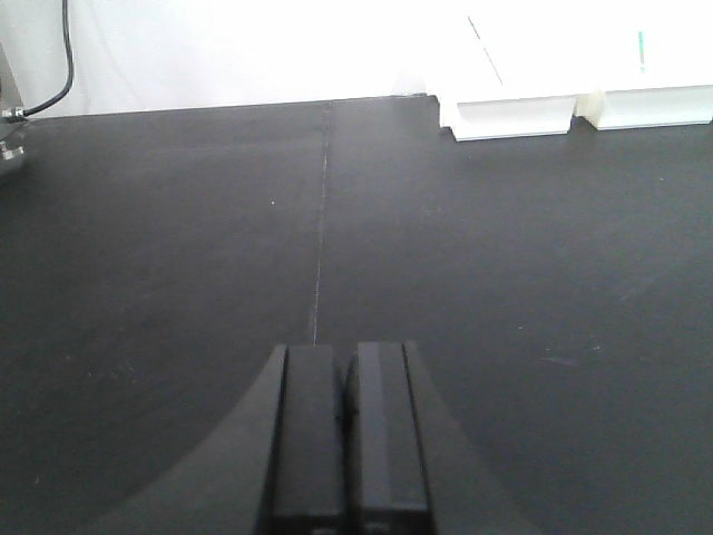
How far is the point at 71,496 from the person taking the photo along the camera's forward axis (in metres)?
0.27

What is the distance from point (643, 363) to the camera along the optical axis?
0.32 m

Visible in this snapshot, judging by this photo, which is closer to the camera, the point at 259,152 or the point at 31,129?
the point at 259,152

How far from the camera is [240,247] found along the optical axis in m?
0.47

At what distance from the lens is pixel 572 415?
0.964 feet

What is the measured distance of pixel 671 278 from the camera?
0.39 metres

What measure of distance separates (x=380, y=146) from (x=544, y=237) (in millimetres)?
260

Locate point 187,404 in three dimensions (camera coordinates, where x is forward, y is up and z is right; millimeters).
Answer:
(320, -93, -90)

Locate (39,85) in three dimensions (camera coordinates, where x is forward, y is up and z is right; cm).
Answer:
(82.4, 23.4, -45.1)

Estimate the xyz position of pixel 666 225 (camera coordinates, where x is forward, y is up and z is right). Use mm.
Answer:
(451, 14, 262)

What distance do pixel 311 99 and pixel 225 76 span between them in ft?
0.43

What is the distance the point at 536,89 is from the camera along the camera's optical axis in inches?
23.51

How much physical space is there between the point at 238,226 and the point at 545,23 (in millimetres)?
562

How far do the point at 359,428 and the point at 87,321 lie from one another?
1.182ft

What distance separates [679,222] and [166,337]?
410mm

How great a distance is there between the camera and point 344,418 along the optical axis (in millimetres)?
93

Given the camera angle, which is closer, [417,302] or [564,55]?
[417,302]

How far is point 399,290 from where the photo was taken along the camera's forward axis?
401mm

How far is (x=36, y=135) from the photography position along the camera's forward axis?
776 mm

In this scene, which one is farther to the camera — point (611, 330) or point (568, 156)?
point (568, 156)

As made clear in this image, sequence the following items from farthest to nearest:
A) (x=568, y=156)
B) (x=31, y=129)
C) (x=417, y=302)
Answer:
(x=31, y=129)
(x=568, y=156)
(x=417, y=302)

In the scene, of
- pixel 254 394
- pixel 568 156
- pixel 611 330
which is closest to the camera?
pixel 254 394

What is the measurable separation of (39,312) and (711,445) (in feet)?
1.41
